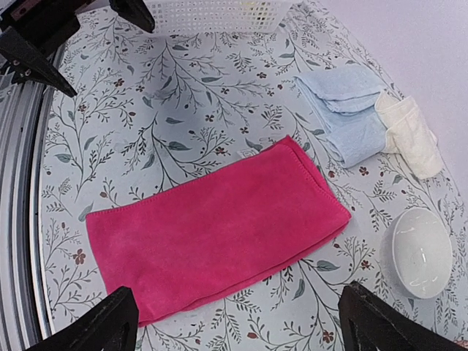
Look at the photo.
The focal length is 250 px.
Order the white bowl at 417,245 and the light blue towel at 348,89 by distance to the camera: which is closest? white bowl
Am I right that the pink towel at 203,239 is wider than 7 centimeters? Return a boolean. true
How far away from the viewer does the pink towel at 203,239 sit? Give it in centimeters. 27.8
